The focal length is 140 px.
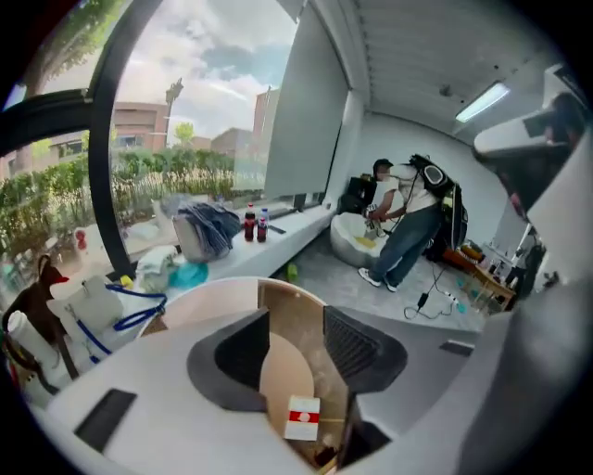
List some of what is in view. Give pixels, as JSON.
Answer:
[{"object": "red-and-white carton", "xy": [301, 417]}]

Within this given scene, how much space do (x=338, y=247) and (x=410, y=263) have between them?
2.613ft

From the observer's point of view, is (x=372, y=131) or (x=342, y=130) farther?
(x=372, y=131)

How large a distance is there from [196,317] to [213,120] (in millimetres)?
843

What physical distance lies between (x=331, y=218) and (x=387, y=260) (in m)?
1.301

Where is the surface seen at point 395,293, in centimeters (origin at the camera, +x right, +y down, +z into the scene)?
(101.8, 56.8, 121.8)

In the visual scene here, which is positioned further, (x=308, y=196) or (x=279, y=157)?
(x=308, y=196)

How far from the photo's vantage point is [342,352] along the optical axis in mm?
75

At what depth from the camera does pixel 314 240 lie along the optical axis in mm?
1962

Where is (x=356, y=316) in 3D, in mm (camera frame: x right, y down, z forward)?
(41, 53, 84)

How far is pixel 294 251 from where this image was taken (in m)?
1.319

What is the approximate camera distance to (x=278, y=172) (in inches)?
40.26

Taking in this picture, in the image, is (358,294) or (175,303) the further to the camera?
(358,294)

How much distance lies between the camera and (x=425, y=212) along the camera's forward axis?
34.78 inches

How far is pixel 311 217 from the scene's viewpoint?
1.679 meters

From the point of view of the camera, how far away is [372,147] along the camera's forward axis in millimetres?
2516

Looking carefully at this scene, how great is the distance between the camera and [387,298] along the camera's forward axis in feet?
3.767

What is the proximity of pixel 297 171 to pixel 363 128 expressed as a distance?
8.630 feet
